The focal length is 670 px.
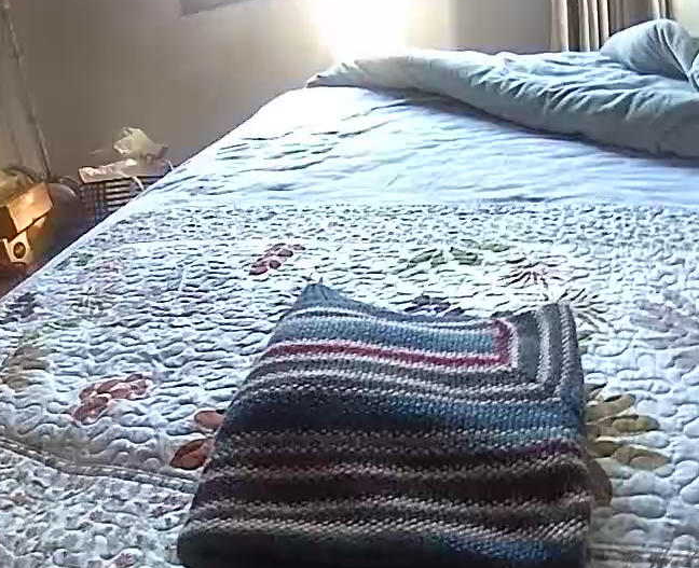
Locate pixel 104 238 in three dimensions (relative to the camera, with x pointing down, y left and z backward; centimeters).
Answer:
(-9.3, 42.1, -109.7)

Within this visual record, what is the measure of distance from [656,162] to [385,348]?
0.840 metres

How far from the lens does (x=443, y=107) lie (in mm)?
1523

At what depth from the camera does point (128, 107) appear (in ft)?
8.786

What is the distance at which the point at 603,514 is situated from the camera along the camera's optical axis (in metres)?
0.419

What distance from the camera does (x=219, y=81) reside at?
8.326 feet

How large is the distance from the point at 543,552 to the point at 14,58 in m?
2.997

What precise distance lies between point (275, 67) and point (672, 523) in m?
2.344

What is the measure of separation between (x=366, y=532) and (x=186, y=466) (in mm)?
211

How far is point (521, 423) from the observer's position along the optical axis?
40.4cm

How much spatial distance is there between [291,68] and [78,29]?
97.1 centimetres

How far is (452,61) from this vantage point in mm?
1537

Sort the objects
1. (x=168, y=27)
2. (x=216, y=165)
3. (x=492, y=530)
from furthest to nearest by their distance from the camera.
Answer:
(x=168, y=27)
(x=216, y=165)
(x=492, y=530)

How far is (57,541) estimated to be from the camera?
0.446 m

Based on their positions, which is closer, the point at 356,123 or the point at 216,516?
the point at 216,516

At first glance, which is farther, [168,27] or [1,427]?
[168,27]

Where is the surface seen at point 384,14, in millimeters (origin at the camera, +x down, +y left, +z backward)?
(-984, -118, -2249)

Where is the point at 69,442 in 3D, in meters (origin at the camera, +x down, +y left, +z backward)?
(0.138, 0.264, -0.570)

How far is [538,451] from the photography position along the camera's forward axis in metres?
0.383

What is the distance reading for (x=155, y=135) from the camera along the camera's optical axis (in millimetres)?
2706

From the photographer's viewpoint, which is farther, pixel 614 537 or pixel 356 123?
pixel 356 123

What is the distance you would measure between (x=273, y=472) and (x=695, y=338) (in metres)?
0.437

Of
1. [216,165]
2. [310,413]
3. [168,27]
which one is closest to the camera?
[310,413]
